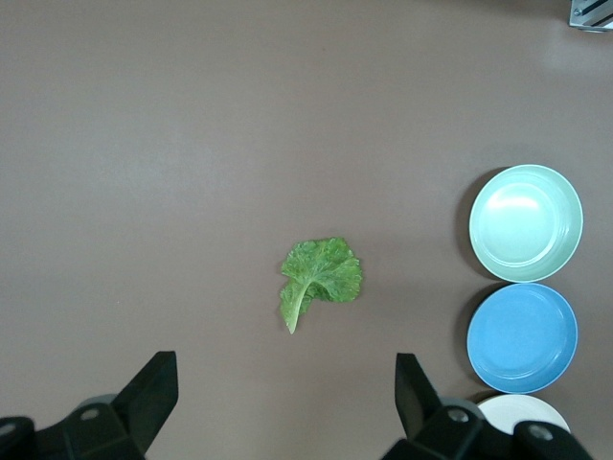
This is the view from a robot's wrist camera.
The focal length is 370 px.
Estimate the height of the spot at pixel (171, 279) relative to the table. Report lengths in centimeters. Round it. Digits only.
0
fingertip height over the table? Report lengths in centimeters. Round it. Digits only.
46
